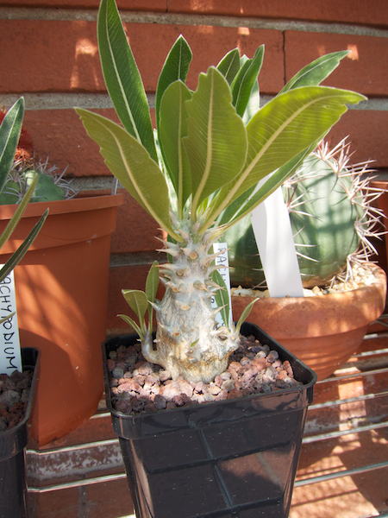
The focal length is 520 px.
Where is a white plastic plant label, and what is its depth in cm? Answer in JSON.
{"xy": [224, 275], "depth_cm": 30.6}
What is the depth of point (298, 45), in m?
0.429
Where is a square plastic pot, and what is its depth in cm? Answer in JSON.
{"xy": [216, 449], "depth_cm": 22.7}
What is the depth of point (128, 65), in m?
0.217
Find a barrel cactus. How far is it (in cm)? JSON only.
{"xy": [317, 220], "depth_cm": 35.0}
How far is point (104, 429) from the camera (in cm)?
42.2
